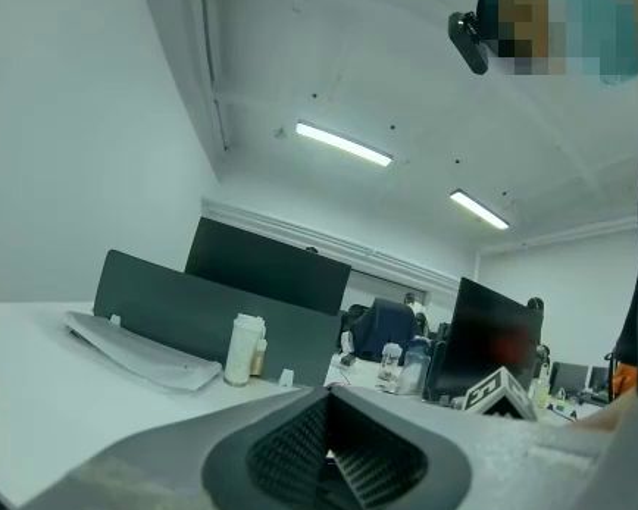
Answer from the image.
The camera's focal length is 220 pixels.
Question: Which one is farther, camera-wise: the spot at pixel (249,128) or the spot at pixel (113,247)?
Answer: the spot at pixel (249,128)

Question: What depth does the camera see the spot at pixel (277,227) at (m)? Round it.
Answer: about 3.3 metres

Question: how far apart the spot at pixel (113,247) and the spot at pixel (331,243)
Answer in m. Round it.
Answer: about 2.7 metres

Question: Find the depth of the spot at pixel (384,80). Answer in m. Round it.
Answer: about 2.0 metres

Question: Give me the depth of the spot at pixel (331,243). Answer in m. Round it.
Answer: about 3.3 metres

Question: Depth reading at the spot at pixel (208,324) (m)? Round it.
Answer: about 0.6 metres

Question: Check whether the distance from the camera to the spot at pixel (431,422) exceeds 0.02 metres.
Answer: yep

